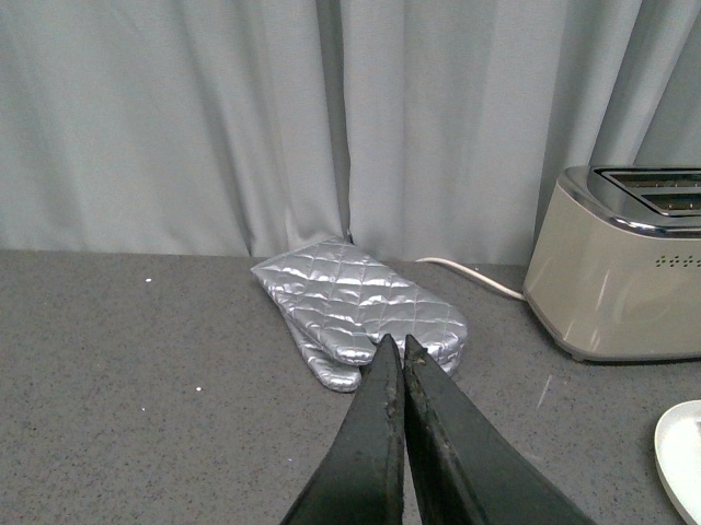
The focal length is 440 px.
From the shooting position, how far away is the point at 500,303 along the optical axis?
58.4 cm

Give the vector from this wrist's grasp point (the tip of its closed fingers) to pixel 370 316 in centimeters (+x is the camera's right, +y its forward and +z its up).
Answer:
(1.3, 39.8, -3.6)

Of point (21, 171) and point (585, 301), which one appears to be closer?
point (585, 301)

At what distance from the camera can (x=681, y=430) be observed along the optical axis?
411mm

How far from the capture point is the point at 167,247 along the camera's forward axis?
0.655m

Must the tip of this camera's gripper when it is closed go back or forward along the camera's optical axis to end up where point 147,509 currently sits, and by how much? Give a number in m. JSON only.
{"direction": "forward", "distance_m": 0.241}

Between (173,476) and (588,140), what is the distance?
1.932 feet

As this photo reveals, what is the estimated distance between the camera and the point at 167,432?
0.401 metres

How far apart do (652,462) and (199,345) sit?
0.467 m

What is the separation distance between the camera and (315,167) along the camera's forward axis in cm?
57.3

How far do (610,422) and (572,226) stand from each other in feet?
0.657

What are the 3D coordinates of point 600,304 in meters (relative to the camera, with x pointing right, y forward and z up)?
(0.257, 0.446, -0.036)

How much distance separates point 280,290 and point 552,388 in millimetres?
324

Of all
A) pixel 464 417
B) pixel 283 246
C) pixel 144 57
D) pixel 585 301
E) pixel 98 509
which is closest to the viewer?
pixel 464 417

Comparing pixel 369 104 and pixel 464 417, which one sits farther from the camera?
pixel 369 104

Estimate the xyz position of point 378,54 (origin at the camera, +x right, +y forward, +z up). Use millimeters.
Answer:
(32, 491, 243)

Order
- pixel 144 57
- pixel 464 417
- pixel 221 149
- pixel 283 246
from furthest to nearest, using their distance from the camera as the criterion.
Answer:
pixel 283 246, pixel 221 149, pixel 144 57, pixel 464 417

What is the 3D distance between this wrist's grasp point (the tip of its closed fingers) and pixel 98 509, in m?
0.361

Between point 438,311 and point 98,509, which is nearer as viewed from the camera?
point 98,509

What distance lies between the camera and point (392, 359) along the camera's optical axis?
0.286ft

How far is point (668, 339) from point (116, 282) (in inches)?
26.61

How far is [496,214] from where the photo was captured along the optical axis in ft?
2.023

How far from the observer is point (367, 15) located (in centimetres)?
46.7

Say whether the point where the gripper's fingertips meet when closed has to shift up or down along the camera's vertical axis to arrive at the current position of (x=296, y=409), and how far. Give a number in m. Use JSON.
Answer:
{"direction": "down", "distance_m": 0.119}

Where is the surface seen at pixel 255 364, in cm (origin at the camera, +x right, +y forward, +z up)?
(-10.3, 47.7, -10.4)

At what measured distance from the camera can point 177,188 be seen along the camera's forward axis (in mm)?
601

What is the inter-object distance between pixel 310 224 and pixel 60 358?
341mm
